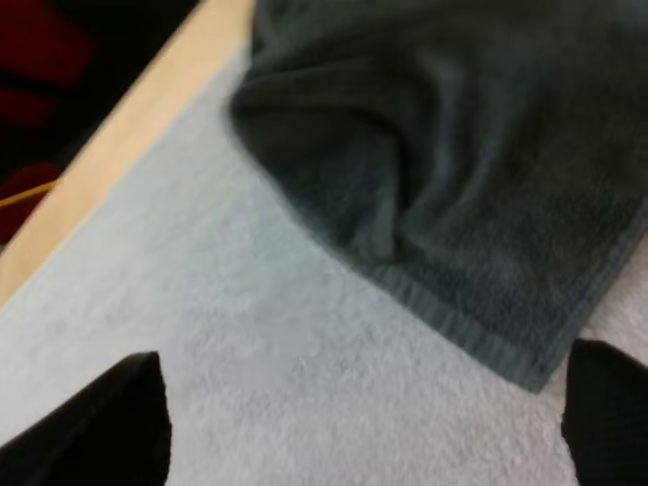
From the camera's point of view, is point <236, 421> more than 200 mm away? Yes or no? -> Yes.
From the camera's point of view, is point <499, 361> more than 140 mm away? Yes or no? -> Yes.
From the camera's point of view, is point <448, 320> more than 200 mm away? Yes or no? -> Yes.
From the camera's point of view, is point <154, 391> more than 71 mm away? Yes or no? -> Yes.
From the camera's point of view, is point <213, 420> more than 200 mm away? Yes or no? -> Yes.
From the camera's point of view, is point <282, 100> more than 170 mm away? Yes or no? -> Yes.
